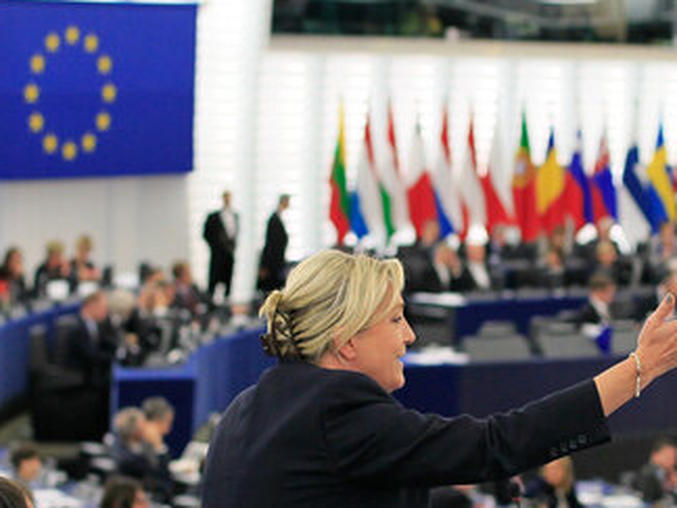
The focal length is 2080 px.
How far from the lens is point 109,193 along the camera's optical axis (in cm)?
1968

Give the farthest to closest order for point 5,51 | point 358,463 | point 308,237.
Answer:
point 308,237, point 5,51, point 358,463

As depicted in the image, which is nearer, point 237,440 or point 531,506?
point 237,440

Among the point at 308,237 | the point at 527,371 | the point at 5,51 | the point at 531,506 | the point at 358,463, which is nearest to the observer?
the point at 358,463

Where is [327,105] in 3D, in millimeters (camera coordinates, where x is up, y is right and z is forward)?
(1522, -117, 21440)

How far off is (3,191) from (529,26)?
6.68 metres

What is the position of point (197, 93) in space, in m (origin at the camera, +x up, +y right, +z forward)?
(1.56, -1.37, 20.30)

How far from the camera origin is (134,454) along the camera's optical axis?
443 inches

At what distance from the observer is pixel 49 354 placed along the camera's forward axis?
15.0 meters

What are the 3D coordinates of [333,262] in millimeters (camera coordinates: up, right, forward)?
(-13, -8, 3099)

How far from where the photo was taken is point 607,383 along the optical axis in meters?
3.05

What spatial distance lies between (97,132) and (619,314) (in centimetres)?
484

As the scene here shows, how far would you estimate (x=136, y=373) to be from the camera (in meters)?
13.6

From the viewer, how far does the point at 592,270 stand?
1831 cm

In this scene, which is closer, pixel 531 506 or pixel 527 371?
pixel 531 506

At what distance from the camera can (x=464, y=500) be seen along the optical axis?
403 inches

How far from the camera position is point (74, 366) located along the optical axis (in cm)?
1467

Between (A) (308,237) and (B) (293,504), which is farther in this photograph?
(A) (308,237)

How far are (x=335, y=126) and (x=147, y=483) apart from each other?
422 inches

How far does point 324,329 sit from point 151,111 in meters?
15.5

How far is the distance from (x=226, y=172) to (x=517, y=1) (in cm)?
411

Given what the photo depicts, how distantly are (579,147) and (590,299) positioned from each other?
15.4ft

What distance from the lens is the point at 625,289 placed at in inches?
711
